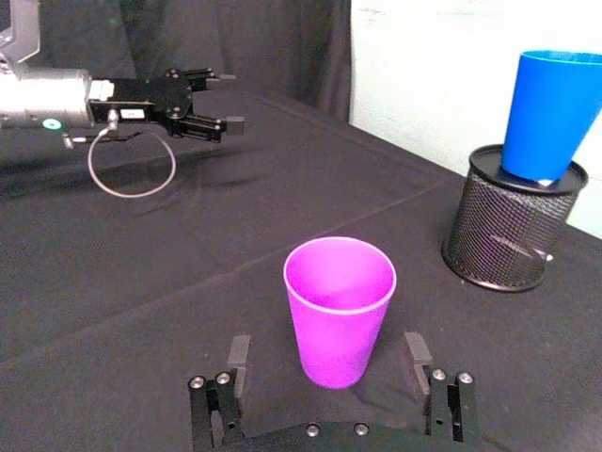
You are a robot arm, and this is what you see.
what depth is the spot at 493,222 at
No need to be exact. About 0.29 meters.
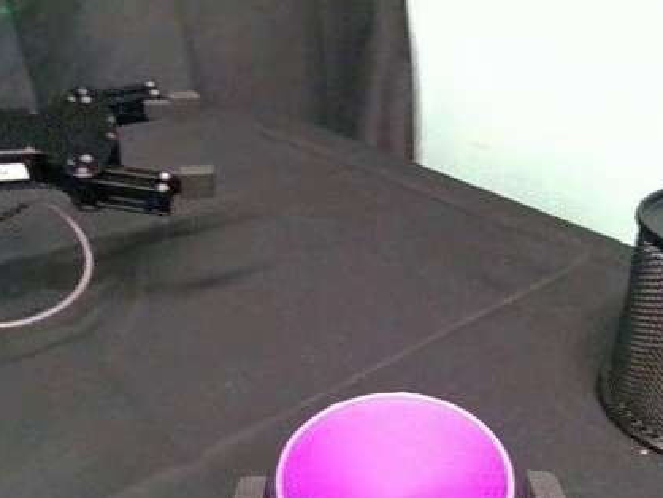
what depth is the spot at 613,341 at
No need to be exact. About 0.35 meters.
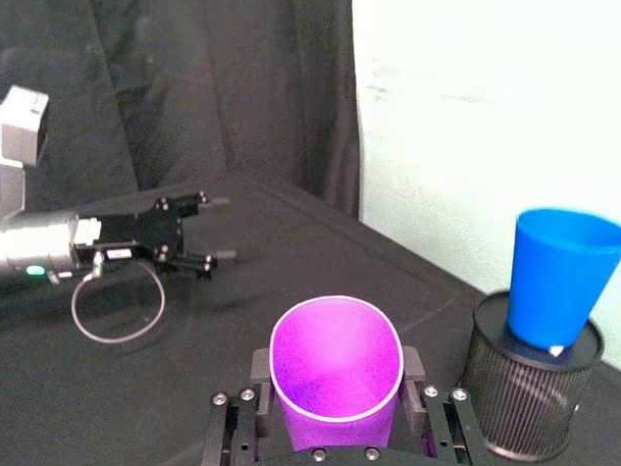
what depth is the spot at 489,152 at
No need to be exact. About 0.73 meters.
